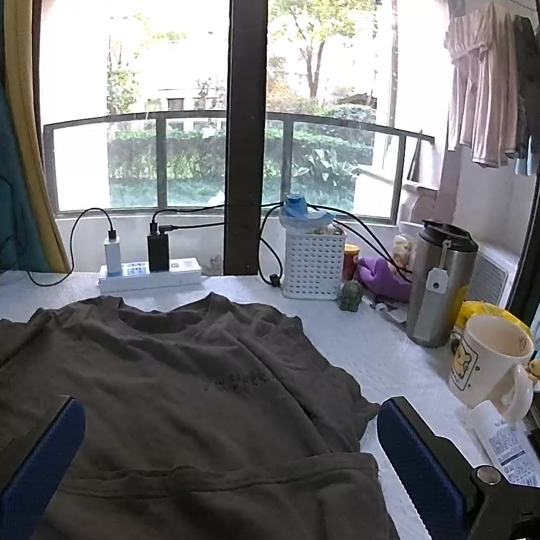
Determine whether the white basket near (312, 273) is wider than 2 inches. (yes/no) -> Yes
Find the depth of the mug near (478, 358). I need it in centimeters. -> 30.6 centimeters
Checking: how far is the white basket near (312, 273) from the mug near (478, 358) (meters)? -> 0.304 meters
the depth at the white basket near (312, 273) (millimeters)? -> 555 millimeters
